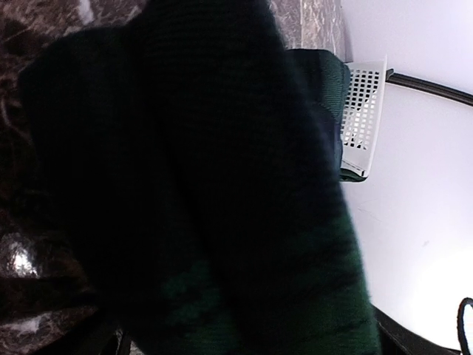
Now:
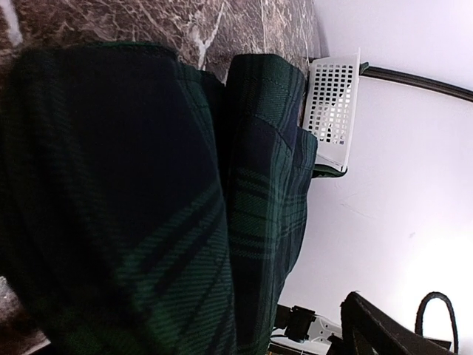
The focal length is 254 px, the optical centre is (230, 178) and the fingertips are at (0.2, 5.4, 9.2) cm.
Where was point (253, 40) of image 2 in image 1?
[293, 42]
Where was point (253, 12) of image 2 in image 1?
[294, 15]
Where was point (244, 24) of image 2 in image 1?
[287, 26]
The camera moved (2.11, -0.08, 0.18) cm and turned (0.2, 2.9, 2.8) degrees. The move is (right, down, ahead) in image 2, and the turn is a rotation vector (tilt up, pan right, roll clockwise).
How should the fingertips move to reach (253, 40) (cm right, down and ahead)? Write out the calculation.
Same point in image 1: (293, 42)
Lens distortion: too large to triangulate
Depth by eye ≈ 21.1 cm
Right of the camera ≈ 2.1 cm
Down from the camera ≈ -12.8 cm
Offset = (right, down, depth) − fingertips = (2.1, -12.8, 21.1) − (0.2, 5.4, 9.2) = (1.9, -18.2, 11.9) cm
If I closed now, would that point be between the fingertips? no
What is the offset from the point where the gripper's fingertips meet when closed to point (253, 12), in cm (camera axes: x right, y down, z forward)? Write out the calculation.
Same point in image 1: (294, 15)
Lens distortion: too large to triangulate
Depth by eye ≈ 20.0 cm
Right of the camera ≈ 2.2 cm
Down from the camera ≈ -15.3 cm
Offset = (right, down, depth) − fingertips = (2.2, -15.3, 20.0) − (0.2, 5.4, 9.2) = (2.0, -20.7, 10.8) cm
If I closed now, would that point be between the fingertips? no
